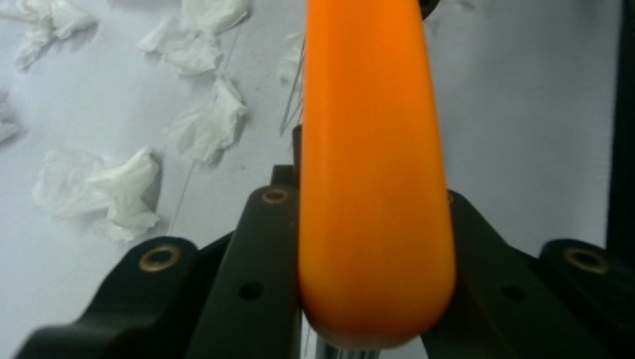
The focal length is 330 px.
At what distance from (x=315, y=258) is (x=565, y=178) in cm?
14.8

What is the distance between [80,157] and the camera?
0.592 ft

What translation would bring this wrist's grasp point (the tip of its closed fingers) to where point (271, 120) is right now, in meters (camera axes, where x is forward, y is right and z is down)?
(0.067, -0.029, -0.027)

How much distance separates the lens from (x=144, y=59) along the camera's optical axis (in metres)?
0.192

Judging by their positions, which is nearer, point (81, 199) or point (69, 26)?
point (81, 199)

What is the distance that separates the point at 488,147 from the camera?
15.8 cm

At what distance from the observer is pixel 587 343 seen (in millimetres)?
45

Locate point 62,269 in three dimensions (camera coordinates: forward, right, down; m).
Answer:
(0.169, -0.134, 0.048)

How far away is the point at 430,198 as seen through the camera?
0.063 m

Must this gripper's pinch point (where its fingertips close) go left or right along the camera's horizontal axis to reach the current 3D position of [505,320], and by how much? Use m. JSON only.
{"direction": "right", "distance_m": 0.024}

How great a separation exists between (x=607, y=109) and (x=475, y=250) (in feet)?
0.490

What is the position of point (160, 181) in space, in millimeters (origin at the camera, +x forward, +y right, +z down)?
(173, -84, 1)

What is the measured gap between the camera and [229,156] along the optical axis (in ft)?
0.565

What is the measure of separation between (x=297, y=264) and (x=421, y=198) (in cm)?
2.8

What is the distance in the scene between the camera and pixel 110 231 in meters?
0.171

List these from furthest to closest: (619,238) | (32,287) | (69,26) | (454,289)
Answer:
1. (69,26)
2. (32,287)
3. (619,238)
4. (454,289)

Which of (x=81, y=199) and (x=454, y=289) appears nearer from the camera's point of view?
(x=454, y=289)

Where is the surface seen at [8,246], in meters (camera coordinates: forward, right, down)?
(0.176, -0.168, 0.036)

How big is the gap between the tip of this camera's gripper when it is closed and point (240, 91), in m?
0.097

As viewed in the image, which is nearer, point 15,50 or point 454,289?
point 454,289

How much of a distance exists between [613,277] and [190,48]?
20.4 centimetres

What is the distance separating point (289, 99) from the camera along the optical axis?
0.176m

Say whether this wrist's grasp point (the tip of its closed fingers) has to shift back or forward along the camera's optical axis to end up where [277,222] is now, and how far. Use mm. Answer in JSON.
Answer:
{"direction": "back", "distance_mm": 30}

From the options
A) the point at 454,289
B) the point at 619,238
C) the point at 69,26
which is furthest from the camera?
the point at 69,26

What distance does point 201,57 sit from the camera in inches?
7.31

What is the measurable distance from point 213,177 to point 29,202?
10.8 cm
